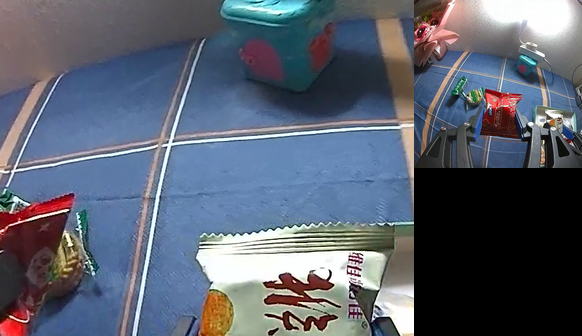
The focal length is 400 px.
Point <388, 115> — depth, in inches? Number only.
11.6

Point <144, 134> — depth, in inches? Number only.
14.4

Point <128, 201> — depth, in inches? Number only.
12.7

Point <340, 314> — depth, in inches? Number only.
3.8

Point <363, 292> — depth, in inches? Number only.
3.9

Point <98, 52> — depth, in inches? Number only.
18.6

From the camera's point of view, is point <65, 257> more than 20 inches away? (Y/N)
N

